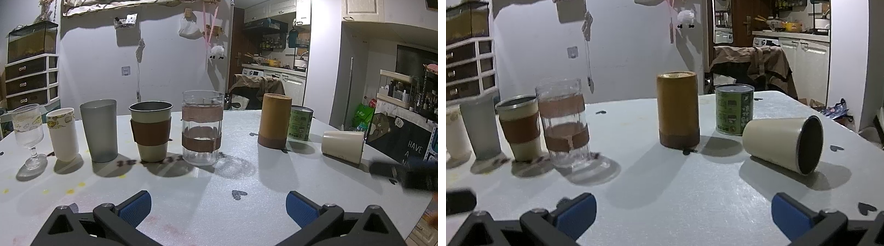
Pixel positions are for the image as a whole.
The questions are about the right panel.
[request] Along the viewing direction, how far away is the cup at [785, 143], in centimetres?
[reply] ~32.3 cm.
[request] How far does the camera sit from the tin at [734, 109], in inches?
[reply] ~18.4 in.
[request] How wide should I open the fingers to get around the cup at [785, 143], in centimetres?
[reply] ~6.6 cm.
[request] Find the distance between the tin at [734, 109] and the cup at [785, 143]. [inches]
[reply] ~6.3 in.
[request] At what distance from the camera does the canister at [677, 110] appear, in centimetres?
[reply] ~42.5 cm.
